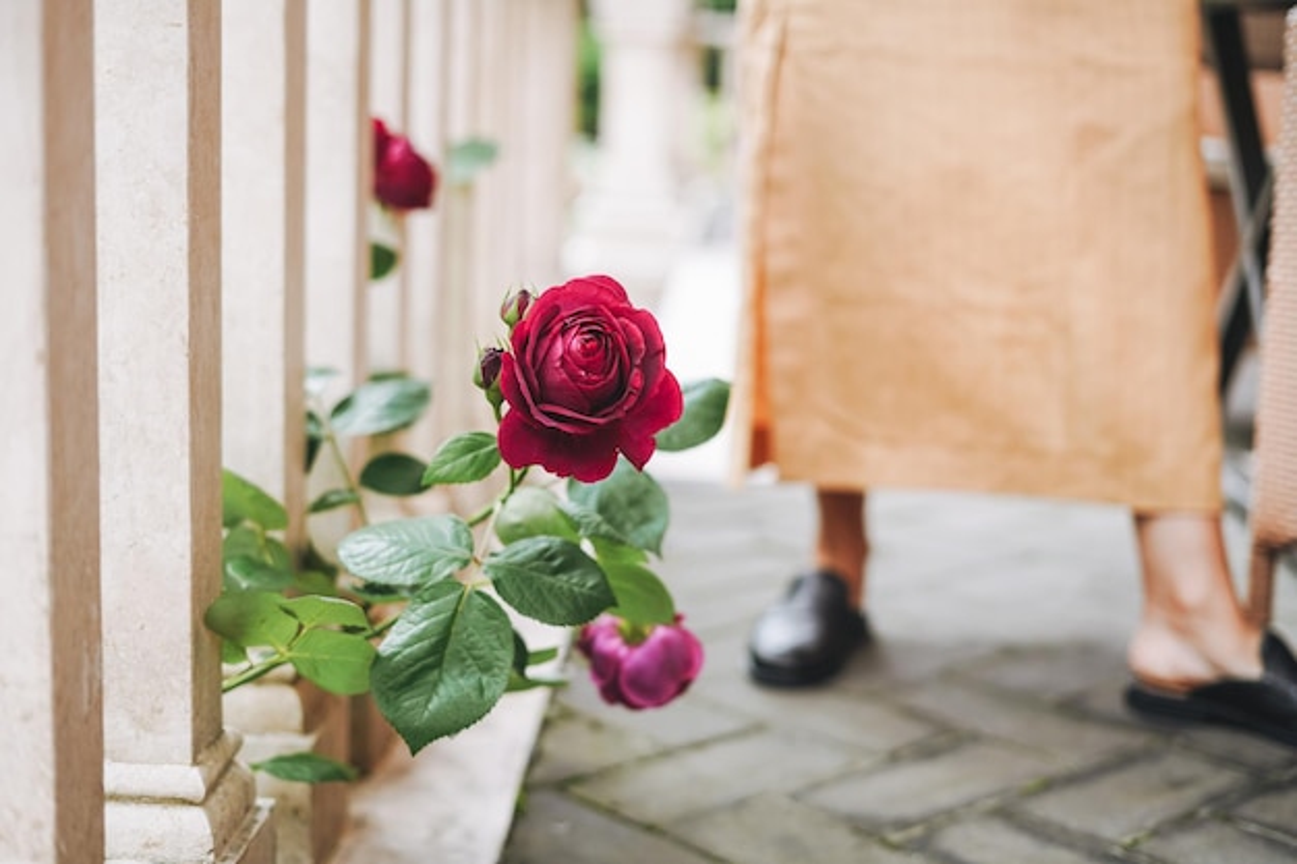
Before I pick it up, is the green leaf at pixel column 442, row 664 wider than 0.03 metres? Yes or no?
yes
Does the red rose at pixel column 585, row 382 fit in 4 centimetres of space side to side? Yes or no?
no
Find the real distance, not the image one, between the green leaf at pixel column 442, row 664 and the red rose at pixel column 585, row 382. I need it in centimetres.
16.2
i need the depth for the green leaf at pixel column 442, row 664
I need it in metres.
1.165
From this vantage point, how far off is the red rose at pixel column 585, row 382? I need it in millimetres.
1097
